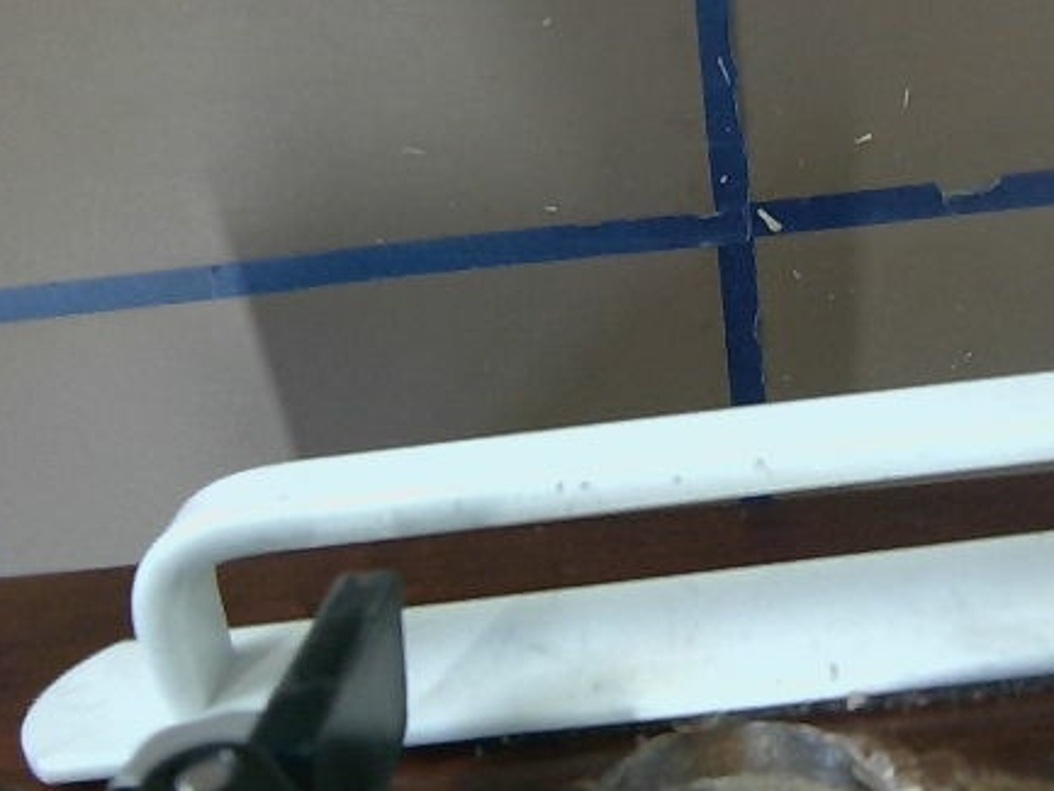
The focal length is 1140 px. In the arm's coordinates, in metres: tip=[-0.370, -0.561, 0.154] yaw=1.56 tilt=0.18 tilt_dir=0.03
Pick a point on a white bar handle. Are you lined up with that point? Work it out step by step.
White bar handle: at (738, 453)
Going straight down, the gripper lands at: (709, 233)
Gap right in the picture ≈ 0.001 m
Gap up in the picture ≈ 0.016 m (measured parallel to the ground, though from here the point appears below the landing spot)
Picture right, in the arm's axes = (cos(yaw), sin(yaw)) = (cos(1.56), sin(1.56)) = (0.011, 1.000)
Picture up, in the arm's axes = (-sin(yaw), cos(yaw)) = (-1.000, 0.011)
Move = gap right * picture right + gap up * picture up = 0.001 * (0.011, 1.000) + 0.016 * (-1.000, 0.011) = (-0.016, 0.001) m
Goal = tip + move = (-0.370, -0.561) + (-0.016, 0.001) = (-0.386, -0.560) m
Length of the move = sqrt((-0.016)^2 + 0.001^2) = 0.016 m
Lined up (within 0.02 m)? 0.016 < 0.02, so yes
